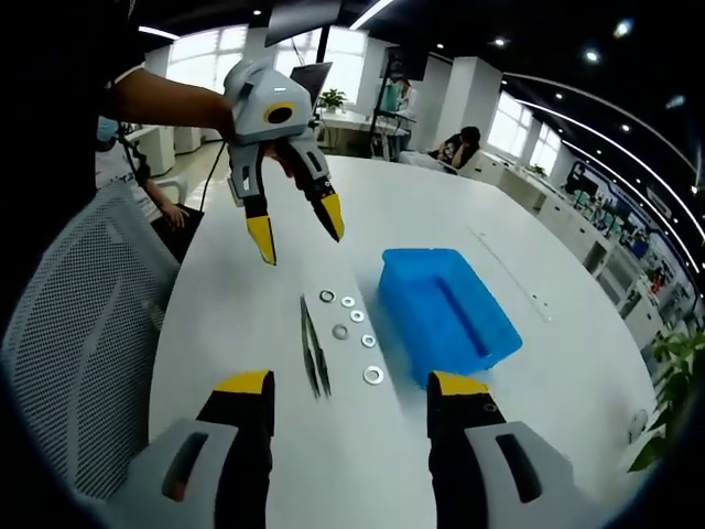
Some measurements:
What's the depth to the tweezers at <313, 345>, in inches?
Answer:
8.8 inches
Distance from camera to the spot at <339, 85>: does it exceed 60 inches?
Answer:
yes
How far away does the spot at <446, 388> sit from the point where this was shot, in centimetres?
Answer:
8.4 centimetres
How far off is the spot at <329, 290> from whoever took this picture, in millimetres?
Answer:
284 millimetres
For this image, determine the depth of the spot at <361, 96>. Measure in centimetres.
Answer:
327.2 centimetres
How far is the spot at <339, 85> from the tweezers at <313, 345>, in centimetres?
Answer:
436.6 centimetres
